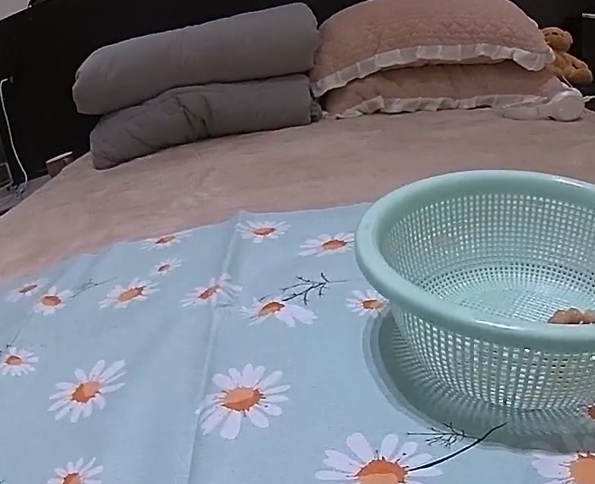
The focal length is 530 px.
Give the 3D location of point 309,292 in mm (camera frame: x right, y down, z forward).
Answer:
(9, 38, 399)

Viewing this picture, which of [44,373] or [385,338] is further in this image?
[44,373]

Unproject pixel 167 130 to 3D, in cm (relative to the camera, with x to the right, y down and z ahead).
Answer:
(-33.6, -29.4, 130.8)

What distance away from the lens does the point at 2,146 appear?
1555mm

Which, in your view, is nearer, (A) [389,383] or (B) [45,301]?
(A) [389,383]

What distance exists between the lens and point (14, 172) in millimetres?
1658

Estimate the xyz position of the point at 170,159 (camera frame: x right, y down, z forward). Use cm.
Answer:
(-29.6, -19.9, 119.7)

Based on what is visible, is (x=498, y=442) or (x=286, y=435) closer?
(x=498, y=442)

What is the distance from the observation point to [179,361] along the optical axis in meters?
0.35

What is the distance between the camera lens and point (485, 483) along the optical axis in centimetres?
21.0

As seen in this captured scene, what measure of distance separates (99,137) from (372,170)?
861mm

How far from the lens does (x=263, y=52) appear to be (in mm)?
1281

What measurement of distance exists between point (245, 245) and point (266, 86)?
2.920 feet

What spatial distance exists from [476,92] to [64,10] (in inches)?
54.03

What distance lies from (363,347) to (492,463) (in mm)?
121

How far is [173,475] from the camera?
9.81 inches

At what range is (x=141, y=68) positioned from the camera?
4.128 ft

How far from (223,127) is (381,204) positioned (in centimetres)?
106.6

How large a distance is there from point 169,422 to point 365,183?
47.5 centimetres

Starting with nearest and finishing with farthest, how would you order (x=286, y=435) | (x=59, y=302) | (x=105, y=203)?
1. (x=286, y=435)
2. (x=59, y=302)
3. (x=105, y=203)

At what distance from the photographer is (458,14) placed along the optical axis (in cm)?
130.1

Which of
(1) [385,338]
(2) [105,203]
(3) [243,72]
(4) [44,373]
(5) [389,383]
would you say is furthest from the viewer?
(3) [243,72]

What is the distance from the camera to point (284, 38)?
1282mm
